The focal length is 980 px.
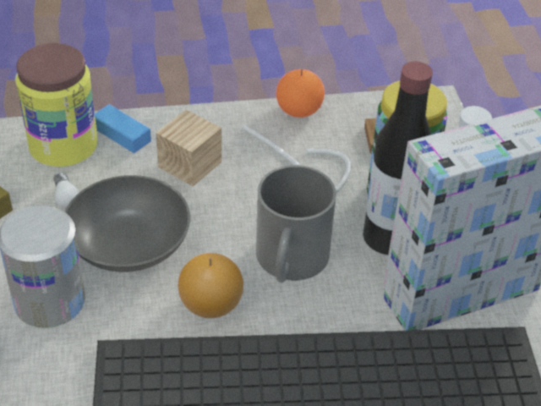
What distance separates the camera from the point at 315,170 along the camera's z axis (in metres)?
1.046

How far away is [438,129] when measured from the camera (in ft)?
3.447

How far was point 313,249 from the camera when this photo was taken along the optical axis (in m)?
1.031

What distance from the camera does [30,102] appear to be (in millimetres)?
1105

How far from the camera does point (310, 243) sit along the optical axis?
1.022 meters

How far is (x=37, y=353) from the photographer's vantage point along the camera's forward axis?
0.980m

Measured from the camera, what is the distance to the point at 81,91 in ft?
3.650

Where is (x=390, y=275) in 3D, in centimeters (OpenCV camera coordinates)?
(12.3, 7.4, 101.0)

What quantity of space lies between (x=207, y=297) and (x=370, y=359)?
0.565 ft

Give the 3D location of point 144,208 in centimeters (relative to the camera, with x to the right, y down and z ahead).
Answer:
(-14.4, 0.6, 111.5)

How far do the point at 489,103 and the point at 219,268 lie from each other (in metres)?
1.433

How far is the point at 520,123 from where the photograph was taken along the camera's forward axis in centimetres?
91.7

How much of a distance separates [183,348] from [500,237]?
329 millimetres

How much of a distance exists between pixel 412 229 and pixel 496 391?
17.6 centimetres

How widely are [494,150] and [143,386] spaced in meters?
0.396

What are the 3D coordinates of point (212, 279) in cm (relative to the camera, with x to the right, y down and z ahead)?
(-5.8, 7.6, 97.8)

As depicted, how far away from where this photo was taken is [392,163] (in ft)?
3.274
